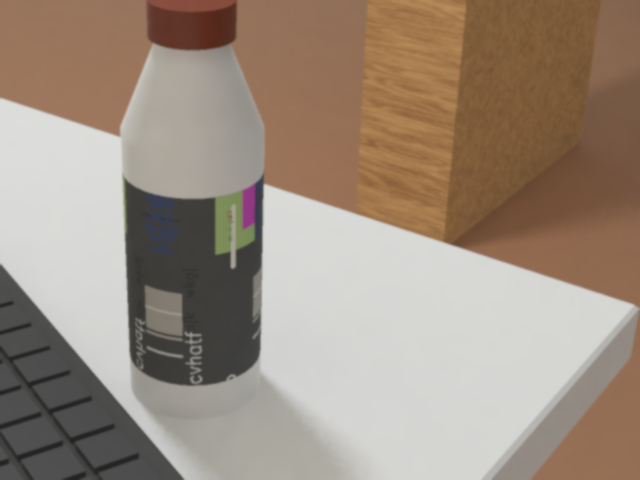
Between the bottle at pixel (193, 216) and the surface at (97, 466), the distance is 8.9 cm.
Of the surface at (203, 380) and the surface at (494, 115), the shallower in depth is the surface at (203, 380).
The surface at (118, 456) has a depth from the camera of 41.2 cm.
The Euclidean distance from the surface at (203, 380) to the surface at (465, 135) measures 161.1 cm.
